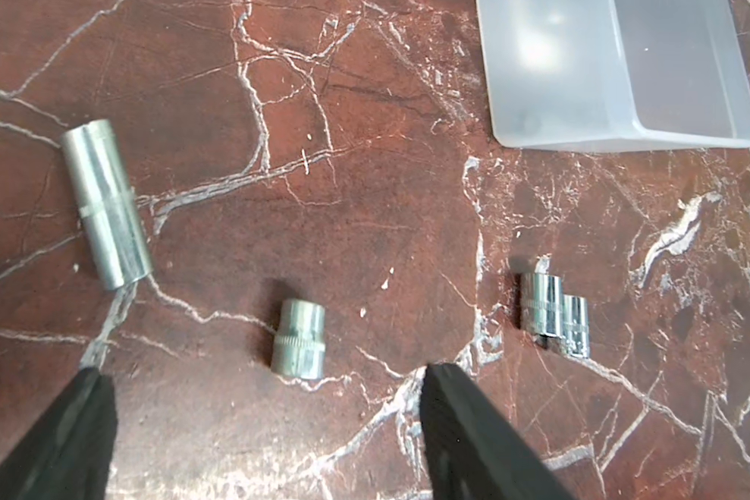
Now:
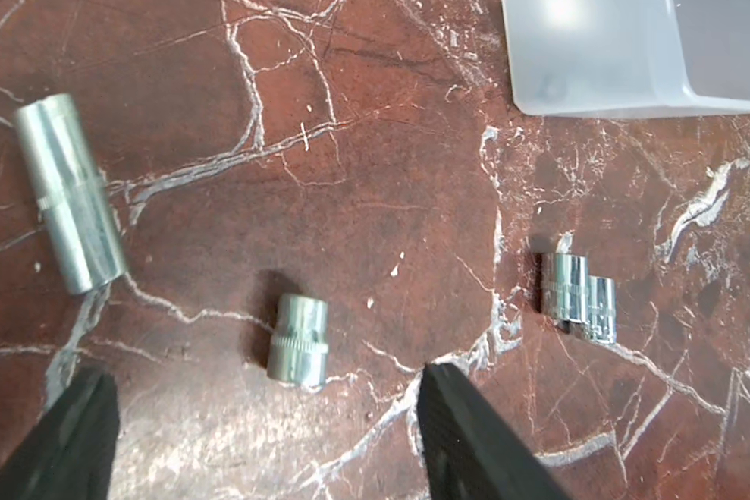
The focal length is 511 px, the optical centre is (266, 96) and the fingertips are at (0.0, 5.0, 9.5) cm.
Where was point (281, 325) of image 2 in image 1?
[283, 327]
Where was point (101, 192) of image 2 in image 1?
[131, 204]
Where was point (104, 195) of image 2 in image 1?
[133, 207]
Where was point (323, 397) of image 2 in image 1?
[320, 395]
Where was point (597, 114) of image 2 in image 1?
[570, 147]
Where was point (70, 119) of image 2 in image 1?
[108, 141]
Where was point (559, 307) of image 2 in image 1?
[536, 322]
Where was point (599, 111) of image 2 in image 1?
[570, 144]
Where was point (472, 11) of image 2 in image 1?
[455, 53]
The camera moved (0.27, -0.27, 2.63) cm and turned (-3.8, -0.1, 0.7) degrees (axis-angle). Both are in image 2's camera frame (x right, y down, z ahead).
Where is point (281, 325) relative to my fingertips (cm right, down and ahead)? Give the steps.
Match in image 1: (283, 327)
Lens distortion: small
Without the rotation = (283, 327) rotated by (3.8, 0.1, -0.7) degrees = (286, 287)
Disparity in y = 287 − 325 = -38 px
Pixels from centre = 287 − 96 = 191 px
Depth = (focal length × move down − pixels from centre × move ahead) ÷ disparity = (511 × (-0.27) − 191 × 2.63) ÷ (-38) = (-137.97 − 502.33) ÷ (-38) = -640.3 ÷ (-38) = 16.8 cm
Right of the camera ≈ 0.5 cm
Down from the camera ≈ 7.1 cm
Offset = (right, down, depth) − fingertips = (0.5, 7.1, 16.8) − (0.0, 5.0, 9.5) = (0.5, 2.1, 7.3) cm
Between the fingers? no
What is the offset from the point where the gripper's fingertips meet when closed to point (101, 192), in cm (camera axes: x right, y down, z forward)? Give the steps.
Match in image 1: (131, 204)
Lens distortion: small
Without the rotation = (131, 204) rotated by (3.8, 0.1, -0.7) degrees = (135, 171)
Disparity in x = 135 − 101 = 34 px
Pixels from centre = 135 − 266 = -131 px
Depth = (focal length × move right − pixels from centre × move ahead) ÷ disparity = (511 × 0.27 − (-131) × 2.63) ÷ 34 = (137.97 − (-344.53)) ÷ 34 = 482.5 ÷ 34 = 14.2 cm
Right of the camera ≈ -4.6 cm
Down from the camera ≈ 2.5 cm
Offset = (right, down, depth) − fingertips = (-4.6, 2.5, 14.2) − (0.0, 5.0, 9.5) = (-4.6, -2.5, 4.7) cm
Between the fingers? no
